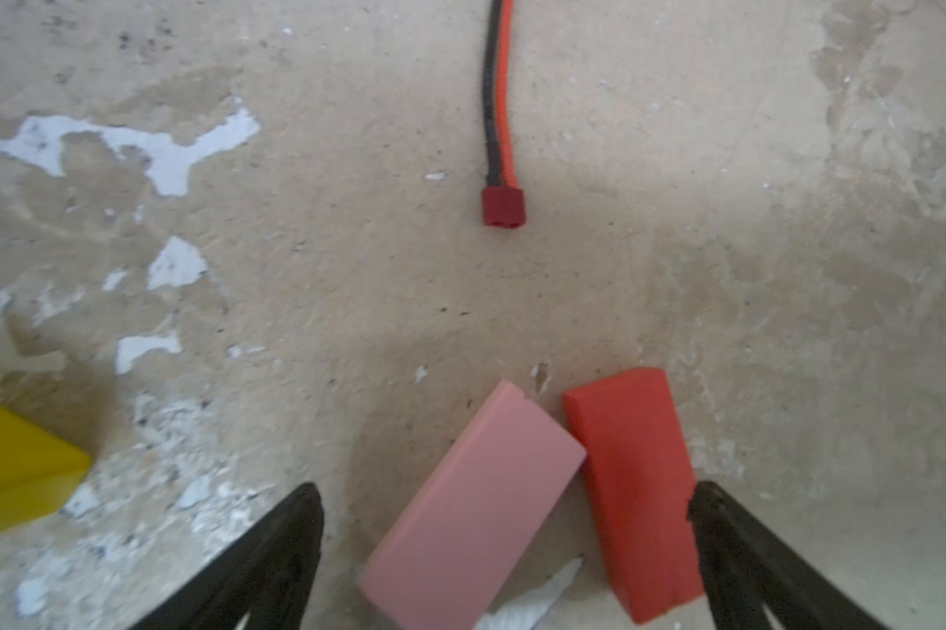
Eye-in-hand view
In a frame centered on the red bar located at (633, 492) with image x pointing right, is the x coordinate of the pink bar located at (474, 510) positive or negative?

Negative

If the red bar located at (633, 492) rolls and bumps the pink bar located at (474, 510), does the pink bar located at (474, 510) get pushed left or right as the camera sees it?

Left

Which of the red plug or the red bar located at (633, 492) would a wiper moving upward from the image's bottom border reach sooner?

The red bar

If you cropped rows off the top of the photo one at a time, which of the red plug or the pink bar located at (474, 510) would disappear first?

The red plug

